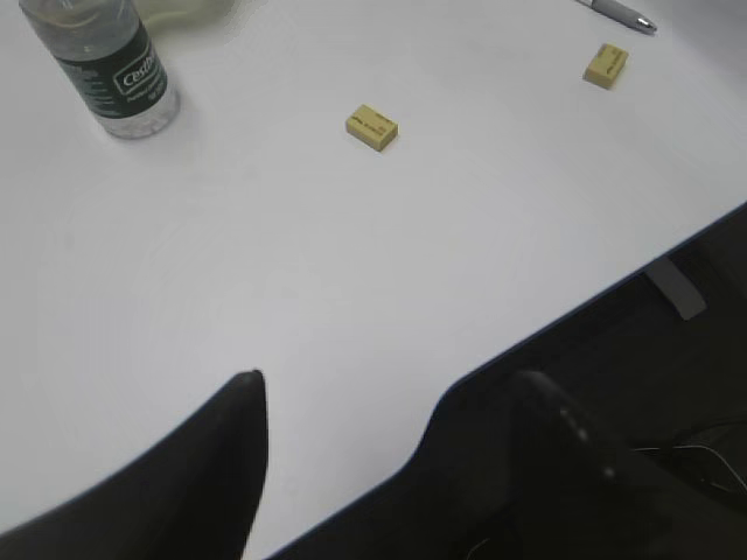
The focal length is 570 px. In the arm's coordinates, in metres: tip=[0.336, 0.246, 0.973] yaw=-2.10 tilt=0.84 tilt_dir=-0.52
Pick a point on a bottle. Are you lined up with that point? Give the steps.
Bottle: at (97, 40)
Going straight down, the gripper lands at: (382, 539)
Offset right in the picture ≈ -0.169 m
Offset up in the picture ≈ 0.244 m
Picture right, in the arm's axes = (cos(yaw), sin(yaw)) = (cos(-2.10), sin(-2.10)) = (-0.505, -0.863)
Picture up, in the arm's axes = (-sin(yaw), cos(yaw)) = (0.863, -0.505)
Move = offset right × picture right + offset up × picture up = -0.169 × (-0.505, -0.863) + 0.244 × (0.863, -0.505) = (0.296, 0.023) m
Goal = tip + move = (0.336, 0.246) + (0.296, 0.023) = (0.632, 0.269) m
Length of the move = √(0.296² + 0.023²) = 0.297 m
Lined up (within 0.02 m)? 0.297 ≥ 0.02, so no
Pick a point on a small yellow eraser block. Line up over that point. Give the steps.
Small yellow eraser block: at (367, 125)
Going straight down, the gripper lands at: (382, 539)
Offset right in the picture ≈ -0.013 m
Offset up in the picture ≈ 0.244 m
Picture right, in the arm's axes = (cos(yaw), sin(yaw)) = (cos(-2.10), sin(-2.10)) = (-0.505, -0.863)
Picture up, in the arm's axes = (-sin(yaw), cos(yaw)) = (0.863, -0.505)
Move = offset right × picture right + offset up × picture up = -0.013 × (-0.505, -0.863) + 0.244 × (0.863, -0.505) = (0.217, -0.112) m
Goal = tip + move = (0.336, 0.246) + (0.217, -0.112) = (0.553, 0.134) m
Length of the move = √(0.217² + (-0.112)²) = 0.244 m
Lined up before moving (within 0.02 m)? 0.244 ≥ 0.02, so no
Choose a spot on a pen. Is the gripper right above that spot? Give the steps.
Pen: at (632, 18)
Going straight down, the gripper lands at: (382, 539)
Offset right in the picture ≈ 0.192 m
Offset up in the picture ≈ 0.353 m
Picture right, in the arm's axes = (cos(yaw), sin(yaw)) = (cos(-2.10), sin(-2.10)) = (-0.505, -0.863)
Picture up, in the arm's axes = (-sin(yaw), cos(yaw)) = (0.863, -0.505)
Move = offset right × picture right + offset up × picture up = 0.192 × (-0.505, -0.863) + 0.353 × (0.863, -0.505) = (0.208, -0.344) m
Goal = tip + move = (0.336, 0.246) + (0.208, -0.344) = (0.544, -0.098) m
Length of the move = √(0.208² + (-0.344)²) = 0.402 m
Lined up (within 0.02 m)? 0.402 ≥ 0.02, so no
